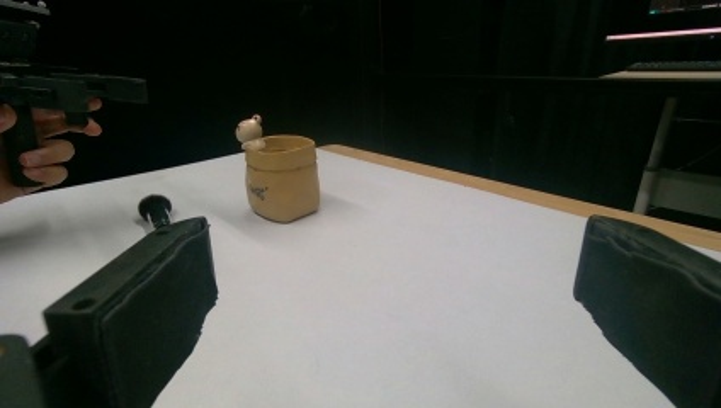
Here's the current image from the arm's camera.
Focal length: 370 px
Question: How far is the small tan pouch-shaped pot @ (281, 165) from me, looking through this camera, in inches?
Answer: The camera is 14.4 inches from the small tan pouch-shaped pot @ (281, 165).

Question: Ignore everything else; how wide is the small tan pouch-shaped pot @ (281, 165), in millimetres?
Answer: My estimate is 75 millimetres.

